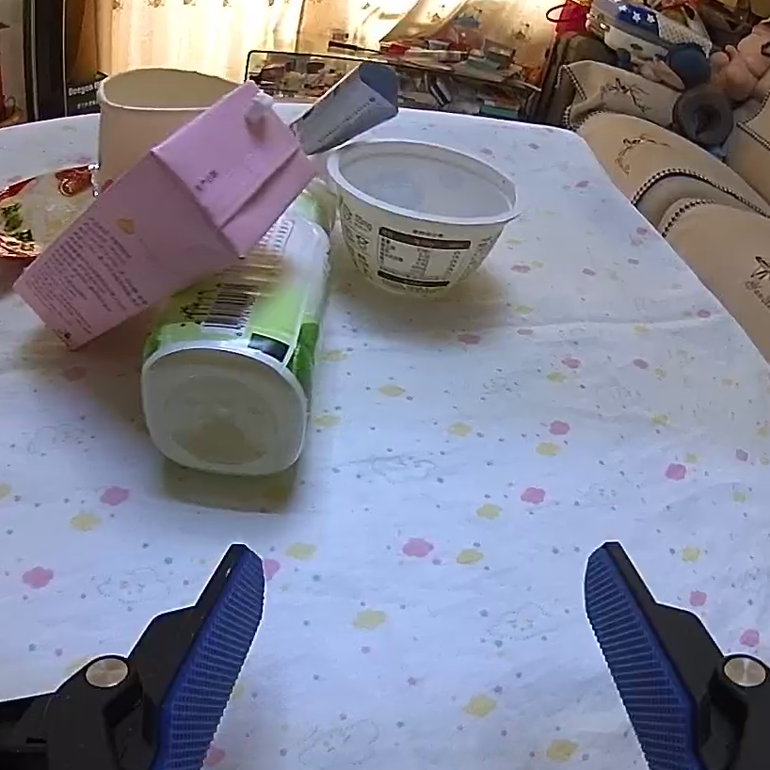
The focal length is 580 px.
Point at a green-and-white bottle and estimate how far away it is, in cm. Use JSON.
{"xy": [244, 350], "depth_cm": 14.6}
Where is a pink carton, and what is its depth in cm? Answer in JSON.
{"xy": [160, 235], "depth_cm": 13.9}
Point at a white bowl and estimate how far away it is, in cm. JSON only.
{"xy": [423, 217], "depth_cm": 22.5}
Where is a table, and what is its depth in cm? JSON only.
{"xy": [517, 453], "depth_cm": 21.3}
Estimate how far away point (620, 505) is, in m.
0.205
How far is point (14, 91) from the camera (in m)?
1.618
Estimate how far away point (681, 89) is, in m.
1.846
